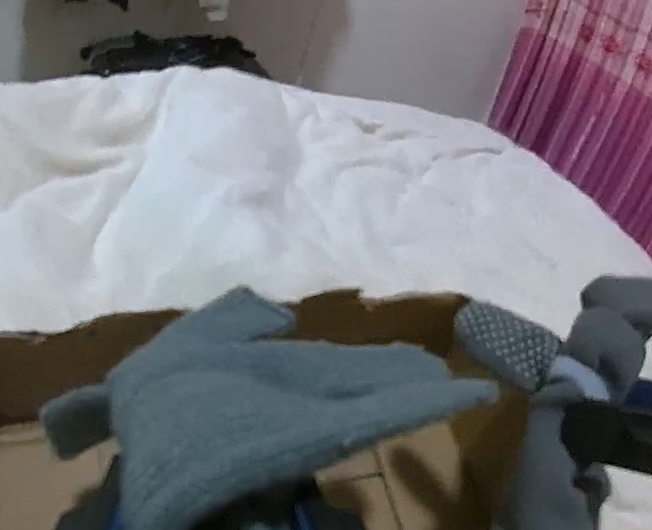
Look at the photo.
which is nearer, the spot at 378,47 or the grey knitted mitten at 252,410 the grey knitted mitten at 252,410
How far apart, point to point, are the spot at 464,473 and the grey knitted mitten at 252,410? about 203 millimeters
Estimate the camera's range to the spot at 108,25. about 1547 millimeters
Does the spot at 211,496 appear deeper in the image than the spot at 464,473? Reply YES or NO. NO
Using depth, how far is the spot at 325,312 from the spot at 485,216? about 577 millimeters
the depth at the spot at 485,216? about 728 millimeters
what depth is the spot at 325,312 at about 219 millimeters
